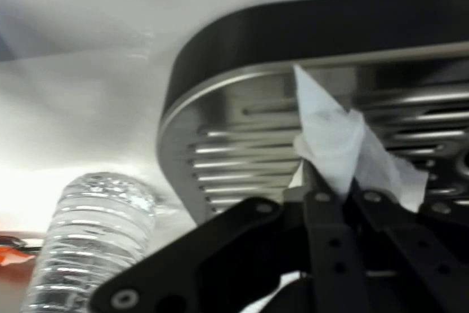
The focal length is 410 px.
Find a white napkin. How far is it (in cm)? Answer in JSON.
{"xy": [338, 143], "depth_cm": 14.4}
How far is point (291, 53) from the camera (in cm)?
14.1
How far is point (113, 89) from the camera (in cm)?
20.2
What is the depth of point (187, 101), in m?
0.155
